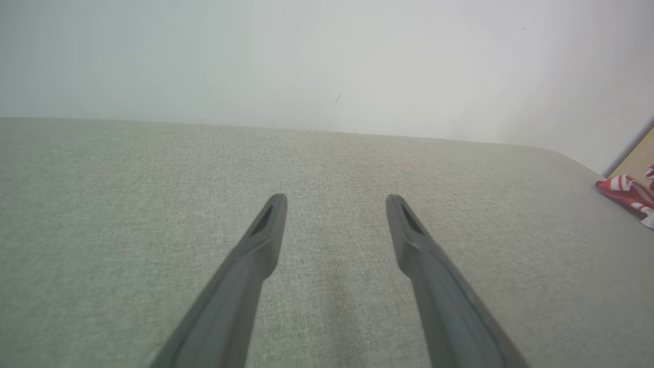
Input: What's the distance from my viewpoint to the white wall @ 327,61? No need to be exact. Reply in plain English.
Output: Depth: 45 cm.
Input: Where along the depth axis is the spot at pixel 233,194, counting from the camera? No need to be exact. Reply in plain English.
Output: The spot at pixel 233,194 sits about 19 cm away.
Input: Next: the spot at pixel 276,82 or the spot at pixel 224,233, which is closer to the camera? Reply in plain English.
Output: The spot at pixel 224,233 is closest.
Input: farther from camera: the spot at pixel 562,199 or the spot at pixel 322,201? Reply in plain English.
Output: The spot at pixel 562,199, by depth.
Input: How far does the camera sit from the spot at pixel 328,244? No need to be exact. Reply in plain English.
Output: Around 17 cm.
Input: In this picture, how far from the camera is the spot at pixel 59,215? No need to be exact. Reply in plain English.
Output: About 14 cm.
